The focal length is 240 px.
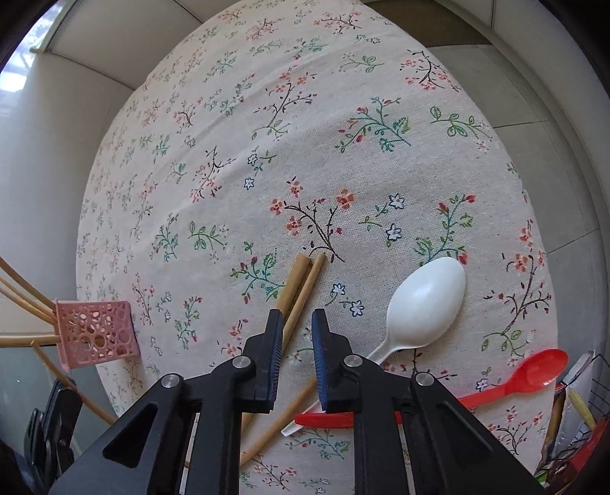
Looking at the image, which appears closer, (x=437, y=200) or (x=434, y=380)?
(x=434, y=380)

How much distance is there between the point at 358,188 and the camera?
0.427ft

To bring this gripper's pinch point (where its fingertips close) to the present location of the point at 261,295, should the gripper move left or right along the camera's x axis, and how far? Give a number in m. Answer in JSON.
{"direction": "left", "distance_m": 0.025}

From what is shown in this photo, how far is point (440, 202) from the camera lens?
110 millimetres

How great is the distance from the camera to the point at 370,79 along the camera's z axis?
0.129m

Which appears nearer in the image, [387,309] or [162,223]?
[387,309]

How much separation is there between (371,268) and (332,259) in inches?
0.94

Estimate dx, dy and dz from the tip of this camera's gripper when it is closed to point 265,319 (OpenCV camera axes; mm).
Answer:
(-23, 5, 22)

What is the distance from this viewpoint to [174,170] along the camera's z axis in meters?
0.209

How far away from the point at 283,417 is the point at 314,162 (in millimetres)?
179

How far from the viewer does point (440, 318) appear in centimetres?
9.8

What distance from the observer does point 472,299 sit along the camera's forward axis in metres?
0.100

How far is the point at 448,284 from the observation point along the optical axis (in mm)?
100

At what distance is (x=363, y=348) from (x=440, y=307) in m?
0.051

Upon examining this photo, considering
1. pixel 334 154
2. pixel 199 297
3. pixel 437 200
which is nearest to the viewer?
pixel 437 200

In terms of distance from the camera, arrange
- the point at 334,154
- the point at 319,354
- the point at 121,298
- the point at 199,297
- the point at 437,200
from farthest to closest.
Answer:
1. the point at 121,298
2. the point at 199,297
3. the point at 334,154
4. the point at 437,200
5. the point at 319,354

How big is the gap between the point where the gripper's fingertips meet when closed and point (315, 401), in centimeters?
6.0

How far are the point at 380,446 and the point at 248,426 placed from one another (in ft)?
0.522

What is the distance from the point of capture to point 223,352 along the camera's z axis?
0.540 feet

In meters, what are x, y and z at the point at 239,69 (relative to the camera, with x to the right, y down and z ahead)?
(-0.063, -0.203, 0.186)

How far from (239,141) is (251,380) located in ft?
0.572

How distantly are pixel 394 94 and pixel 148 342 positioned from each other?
32.0 cm

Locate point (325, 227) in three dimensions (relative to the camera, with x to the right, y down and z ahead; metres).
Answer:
(0.016, -0.017, 0.137)

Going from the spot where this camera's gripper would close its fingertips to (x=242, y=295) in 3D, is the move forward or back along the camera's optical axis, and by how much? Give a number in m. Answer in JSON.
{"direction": "forward", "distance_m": 0.030}

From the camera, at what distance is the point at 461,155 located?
103 millimetres

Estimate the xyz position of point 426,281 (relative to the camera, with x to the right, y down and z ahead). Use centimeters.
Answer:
(6.5, 1.2, 10.4)

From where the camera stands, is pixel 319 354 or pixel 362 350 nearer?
pixel 319 354
